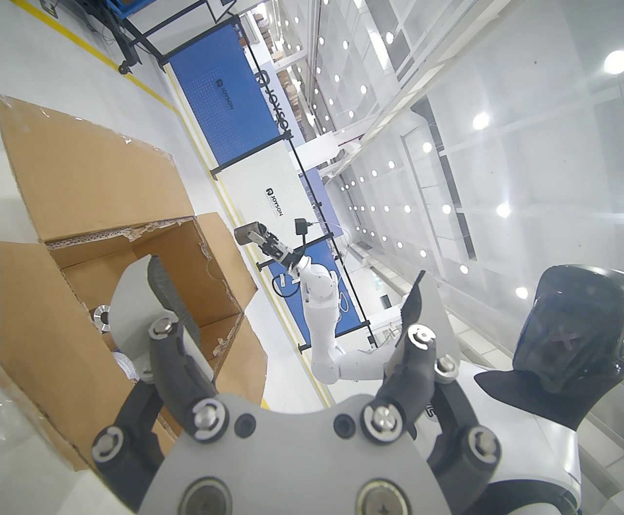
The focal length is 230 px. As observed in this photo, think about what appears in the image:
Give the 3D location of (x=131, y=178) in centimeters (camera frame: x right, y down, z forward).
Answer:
(-21.8, -10.9, 29.5)

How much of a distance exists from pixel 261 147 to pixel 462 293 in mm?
5805

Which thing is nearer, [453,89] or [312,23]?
[453,89]

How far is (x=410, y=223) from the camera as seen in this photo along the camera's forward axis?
671.1cm

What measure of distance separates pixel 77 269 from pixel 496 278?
252.94 inches

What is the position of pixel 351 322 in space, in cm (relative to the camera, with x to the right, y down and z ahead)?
(83.0, 93.4, 361.8)

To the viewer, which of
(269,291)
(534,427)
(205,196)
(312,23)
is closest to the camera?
(534,427)

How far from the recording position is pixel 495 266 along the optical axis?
15.606 ft

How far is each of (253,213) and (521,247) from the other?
4.859m

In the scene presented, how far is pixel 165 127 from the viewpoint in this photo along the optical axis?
7.631ft

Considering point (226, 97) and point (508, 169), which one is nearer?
point (226, 97)

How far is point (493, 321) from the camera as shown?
5107 mm

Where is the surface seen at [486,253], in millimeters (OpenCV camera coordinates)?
(4026, -186, 4836)

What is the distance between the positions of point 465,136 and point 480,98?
0.682 meters

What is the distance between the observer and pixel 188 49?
2.725m

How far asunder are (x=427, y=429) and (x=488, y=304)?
6482 mm

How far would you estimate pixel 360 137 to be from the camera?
6317mm

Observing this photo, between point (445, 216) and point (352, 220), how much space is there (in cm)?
266.3

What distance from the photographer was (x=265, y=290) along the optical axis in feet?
11.159

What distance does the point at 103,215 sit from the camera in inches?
9.38

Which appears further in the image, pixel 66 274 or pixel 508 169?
pixel 508 169

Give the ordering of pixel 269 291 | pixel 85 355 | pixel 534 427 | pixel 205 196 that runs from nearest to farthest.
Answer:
pixel 85 355 → pixel 534 427 → pixel 205 196 → pixel 269 291

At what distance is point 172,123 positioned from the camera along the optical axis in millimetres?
2515
